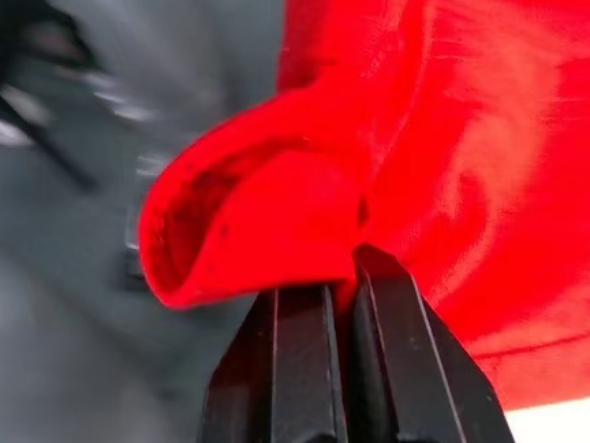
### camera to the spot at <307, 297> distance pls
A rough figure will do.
7 centimeters

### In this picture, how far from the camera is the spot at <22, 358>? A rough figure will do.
25 centimeters

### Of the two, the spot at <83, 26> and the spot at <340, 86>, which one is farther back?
the spot at <83, 26>

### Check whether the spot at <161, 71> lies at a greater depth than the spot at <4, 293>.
yes

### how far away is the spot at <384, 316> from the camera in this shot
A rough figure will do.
7 centimeters

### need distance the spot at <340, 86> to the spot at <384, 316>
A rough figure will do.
3 centimeters

